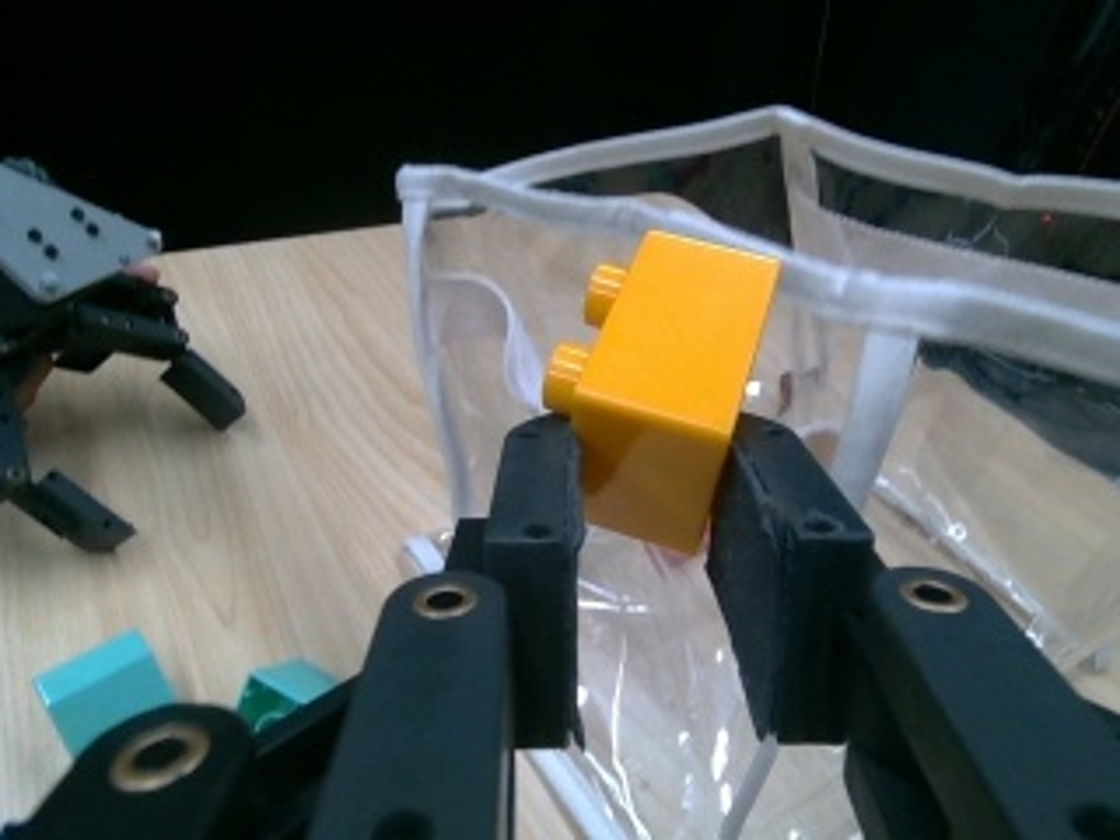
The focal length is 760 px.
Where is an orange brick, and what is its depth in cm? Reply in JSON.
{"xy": [666, 376], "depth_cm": 10.3}
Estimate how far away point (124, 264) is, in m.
0.29
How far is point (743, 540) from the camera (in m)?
0.09
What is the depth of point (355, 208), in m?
1.48
